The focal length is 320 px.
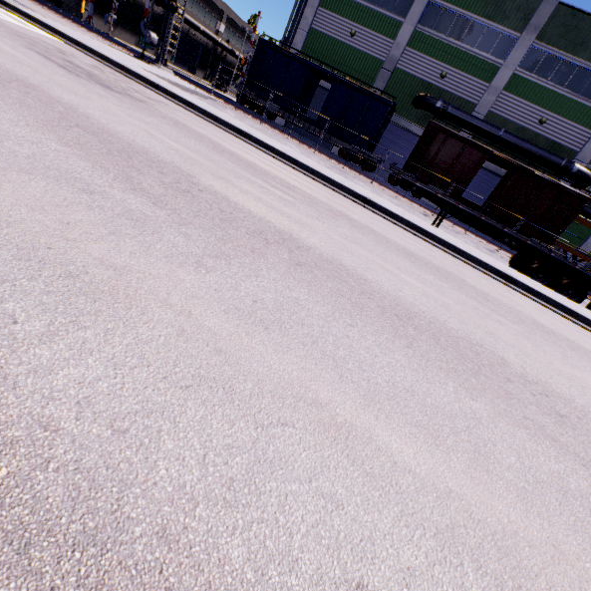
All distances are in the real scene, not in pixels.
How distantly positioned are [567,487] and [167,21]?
27413mm

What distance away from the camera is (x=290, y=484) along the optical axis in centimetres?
147

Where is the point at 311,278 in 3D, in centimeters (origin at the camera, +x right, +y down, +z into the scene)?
(18, -19, 354)

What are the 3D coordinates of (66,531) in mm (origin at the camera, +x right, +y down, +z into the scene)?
(-717, 737, 1019)

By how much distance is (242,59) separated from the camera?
2910 cm

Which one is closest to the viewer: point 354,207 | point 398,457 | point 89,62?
point 398,457

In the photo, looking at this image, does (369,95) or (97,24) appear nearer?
(369,95)

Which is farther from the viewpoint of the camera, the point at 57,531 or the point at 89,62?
the point at 89,62

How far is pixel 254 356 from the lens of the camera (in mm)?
2072

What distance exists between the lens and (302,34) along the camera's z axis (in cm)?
2635

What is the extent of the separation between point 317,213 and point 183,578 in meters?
6.03

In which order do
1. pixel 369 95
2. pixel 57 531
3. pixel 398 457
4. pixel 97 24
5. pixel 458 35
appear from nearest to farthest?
pixel 57 531
pixel 398 457
pixel 369 95
pixel 458 35
pixel 97 24

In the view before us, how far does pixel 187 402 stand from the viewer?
5.20 feet

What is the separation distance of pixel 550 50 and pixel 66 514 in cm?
3309

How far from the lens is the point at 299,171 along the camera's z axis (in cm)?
1060

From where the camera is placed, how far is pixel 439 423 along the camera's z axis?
2355 mm

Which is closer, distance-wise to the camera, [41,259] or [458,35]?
[41,259]

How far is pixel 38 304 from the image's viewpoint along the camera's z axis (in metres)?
1.67

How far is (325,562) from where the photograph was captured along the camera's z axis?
1271 millimetres

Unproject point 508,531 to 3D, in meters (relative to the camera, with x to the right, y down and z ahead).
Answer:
(1.18, 1.31, 1.80)

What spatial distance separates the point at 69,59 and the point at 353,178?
13.6 metres

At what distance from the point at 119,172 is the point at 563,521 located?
4.95 meters

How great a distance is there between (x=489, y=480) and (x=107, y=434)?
2.24m
